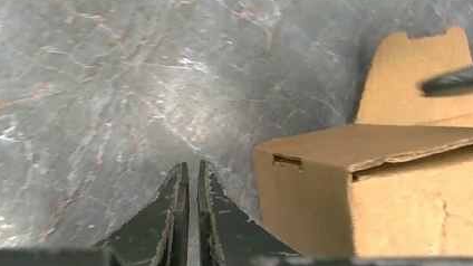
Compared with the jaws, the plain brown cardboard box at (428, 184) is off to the right.
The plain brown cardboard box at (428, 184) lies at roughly 10.7 centimetres from the camera.
